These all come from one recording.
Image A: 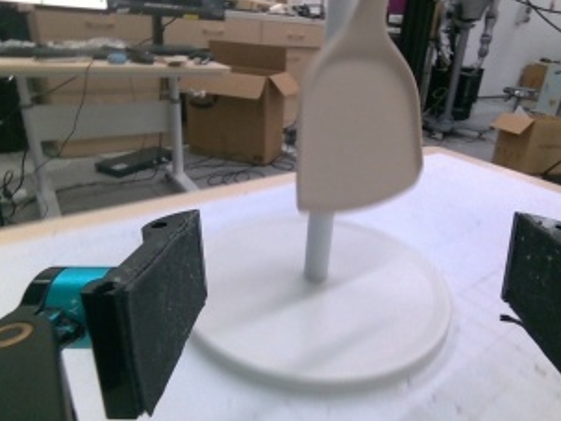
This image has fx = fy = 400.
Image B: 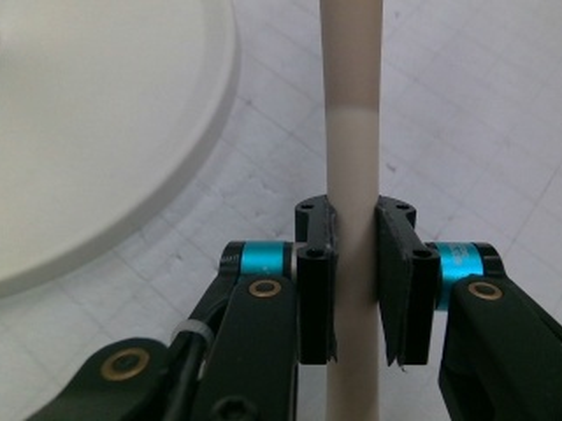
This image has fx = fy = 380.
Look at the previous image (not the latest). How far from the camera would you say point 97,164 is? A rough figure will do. Depth: 8 ft.
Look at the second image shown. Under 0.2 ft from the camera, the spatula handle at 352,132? No
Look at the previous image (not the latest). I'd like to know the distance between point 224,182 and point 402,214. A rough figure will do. That's roughly 6 ft.
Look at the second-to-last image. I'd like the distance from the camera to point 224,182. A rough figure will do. Depth: 8 ft.
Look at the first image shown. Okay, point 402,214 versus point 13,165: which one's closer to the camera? It's point 402,214.
